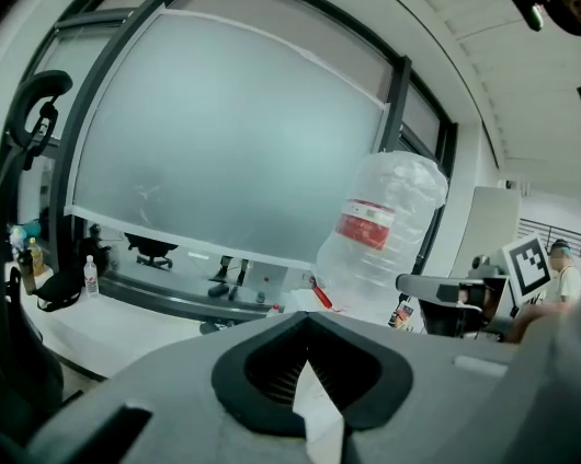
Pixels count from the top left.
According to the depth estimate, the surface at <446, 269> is 107.7 centimeters from the camera.
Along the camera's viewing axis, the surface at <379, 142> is 89.8 centimeters out.
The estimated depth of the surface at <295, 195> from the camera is 88.6 centimeters.
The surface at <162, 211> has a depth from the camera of 70.5 centimeters.
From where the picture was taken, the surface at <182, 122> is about 63.0 centimeters away.
